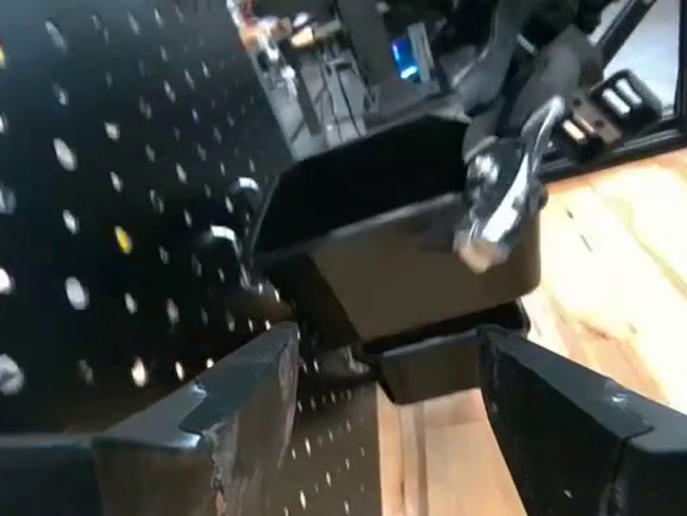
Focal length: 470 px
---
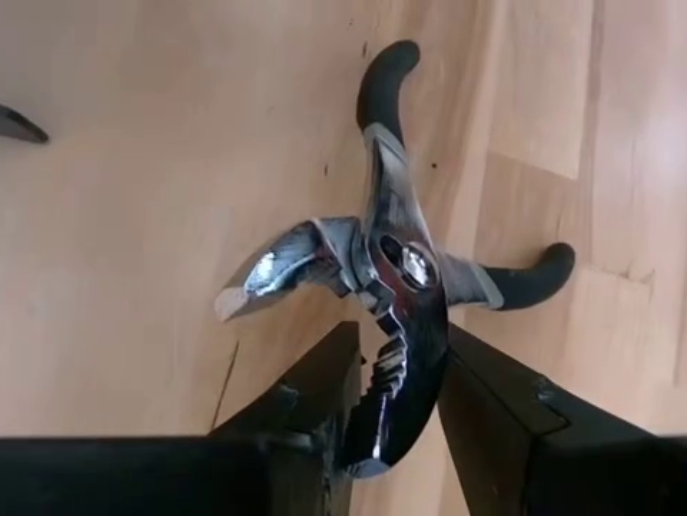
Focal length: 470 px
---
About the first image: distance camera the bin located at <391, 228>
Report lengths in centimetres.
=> 15.9 cm.
